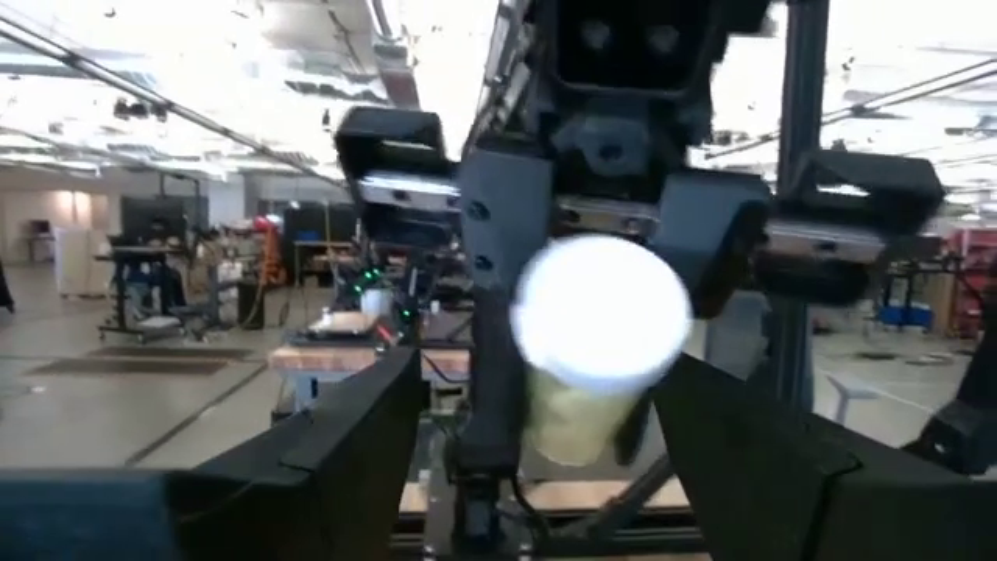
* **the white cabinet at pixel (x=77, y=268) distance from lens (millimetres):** 5337
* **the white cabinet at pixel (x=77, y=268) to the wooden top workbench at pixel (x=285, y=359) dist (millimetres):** 5415
